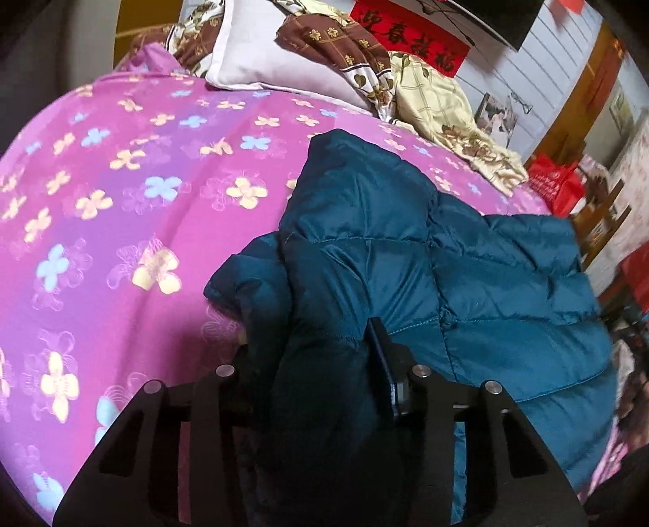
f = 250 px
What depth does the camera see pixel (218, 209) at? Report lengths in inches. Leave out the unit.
7.5
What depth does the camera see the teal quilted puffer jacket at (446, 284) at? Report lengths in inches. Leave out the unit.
5.1
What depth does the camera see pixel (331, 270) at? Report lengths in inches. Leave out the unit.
4.8
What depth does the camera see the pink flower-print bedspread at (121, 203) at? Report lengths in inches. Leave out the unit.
6.4
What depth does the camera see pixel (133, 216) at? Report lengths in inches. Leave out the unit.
6.3
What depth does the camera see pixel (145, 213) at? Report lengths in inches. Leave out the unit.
6.5
